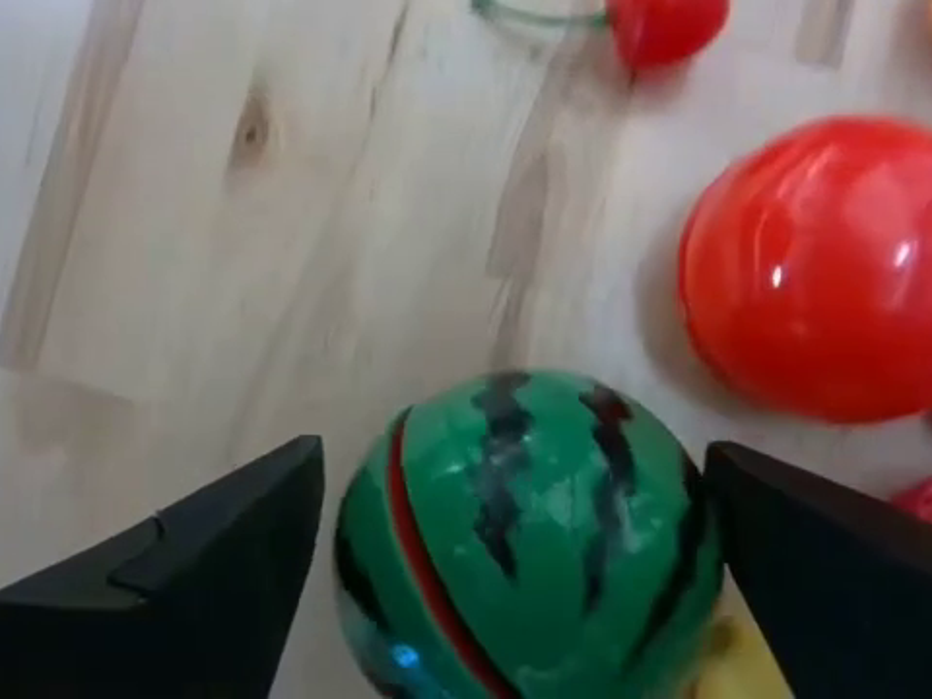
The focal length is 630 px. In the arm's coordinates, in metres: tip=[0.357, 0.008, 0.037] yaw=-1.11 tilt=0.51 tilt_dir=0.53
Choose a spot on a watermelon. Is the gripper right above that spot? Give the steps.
Watermelon: pixel (523, 513)
Going straight down, the gripper lands at: (517, 465)
Error right in the picture: about 0.000 m
Error up in the picture: about -0.007 m
Picture right, in the arm's axes = (cos(yaw), sin(yaw)) = (cos(-1.11), sin(-1.11)) = (0.445, -0.896)
Picture up, in the arm's axes = (-sin(yaw), cos(yaw)) = (0.896, 0.445)
Move = error right * picture right + error up * picture up = 0.000 * (0.445, -0.896) + (-0.007) * (0.896, 0.445) = (-0.006, -0.003) m
New position = tip + move = (0.357, 0.008) + (-0.006, -0.003) = (0.351, 0.005) m
Length of the move = sqrt((-0.006)^2 + (-0.003)^2) = 0.007 m
Lined up (within 0.02 m)? 0.007 < 0.02, so yes
